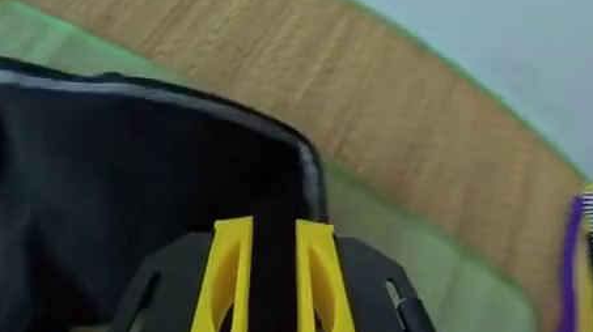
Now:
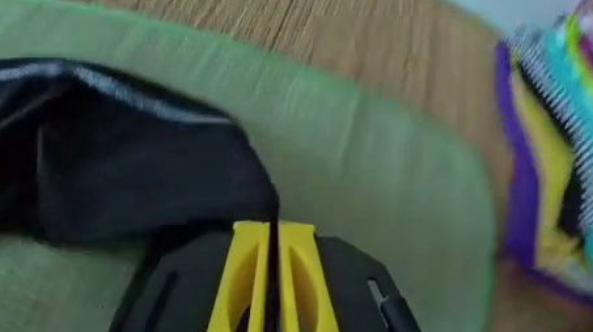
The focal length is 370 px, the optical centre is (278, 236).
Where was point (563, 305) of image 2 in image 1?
out of view
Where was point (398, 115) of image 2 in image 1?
[482, 269]
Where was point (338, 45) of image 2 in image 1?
[448, 192]
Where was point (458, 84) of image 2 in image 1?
[535, 236]
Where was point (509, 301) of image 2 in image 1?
out of view
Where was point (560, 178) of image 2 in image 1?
out of view
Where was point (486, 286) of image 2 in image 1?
out of view
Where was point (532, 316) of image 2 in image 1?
out of view
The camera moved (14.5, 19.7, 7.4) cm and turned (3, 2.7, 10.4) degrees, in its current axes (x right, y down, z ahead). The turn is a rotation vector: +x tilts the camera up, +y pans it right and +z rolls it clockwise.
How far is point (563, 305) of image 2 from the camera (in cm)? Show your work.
In image 1: out of view, so can't triangulate
Estimated depth ≈ 45.8 cm
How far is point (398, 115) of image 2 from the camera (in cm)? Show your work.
In image 1: (482, 269)
Lens distortion: too large to triangulate
Estimated depth ≈ 49.7 cm
